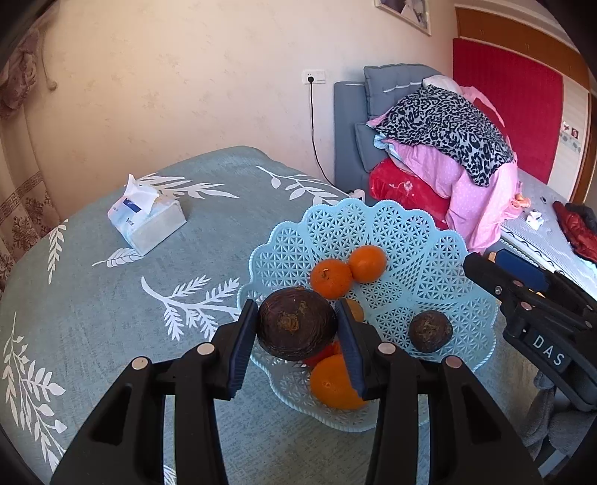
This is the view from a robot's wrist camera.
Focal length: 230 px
**Question:** How far away does point (289,275) sit from the point where this was shot? Tell me briefly.
**Answer:** Maybe 0.220 metres.

**Question:** Which is the far one, the light blue lattice basket near (410,239) or the tissue pack near (147,218)? Answer in a sentence.
**Answer:** The tissue pack is further away.

**Question:** Which is the closer of the two, the grey-blue leaf-print cloth near (112,317) or the dark purple passion fruit near (297,325)? Answer in a sentence.
**Answer:** The dark purple passion fruit is in front.

